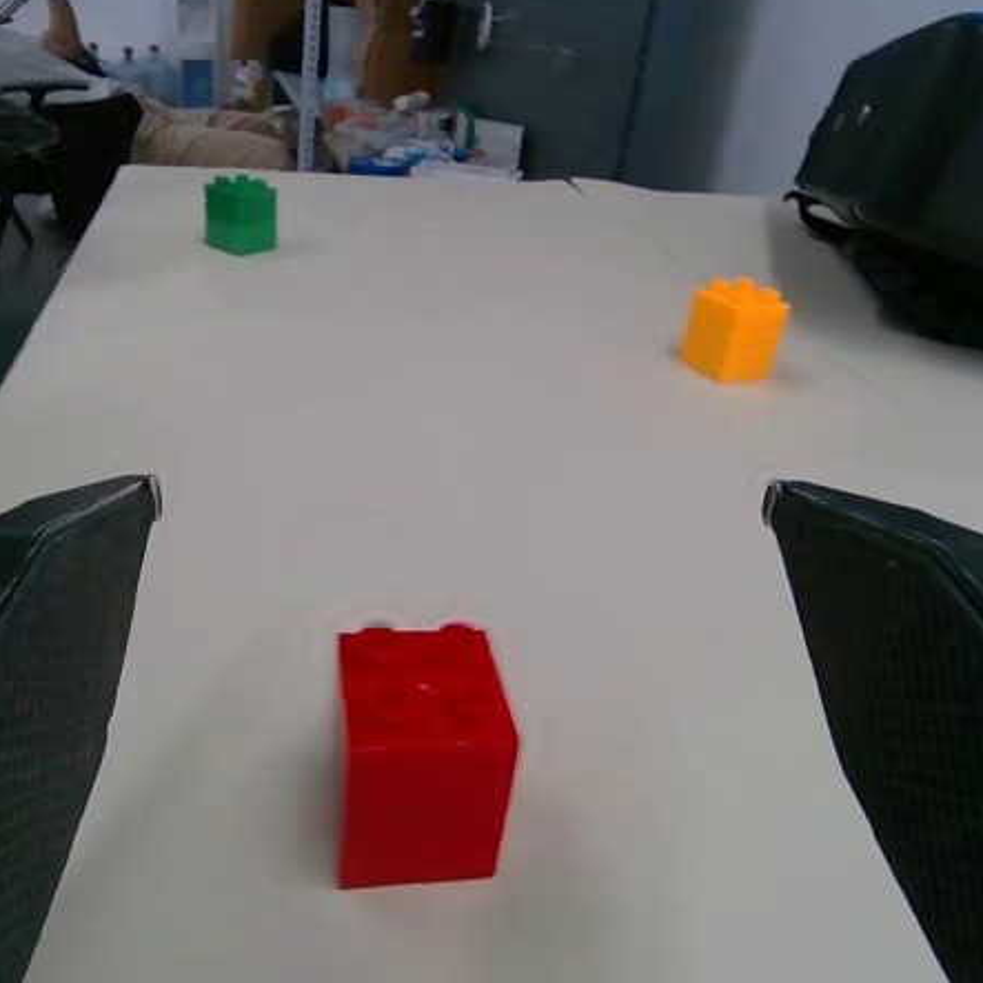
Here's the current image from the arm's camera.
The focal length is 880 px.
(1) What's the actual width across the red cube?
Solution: 3.2 cm
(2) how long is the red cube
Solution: 4.9 cm
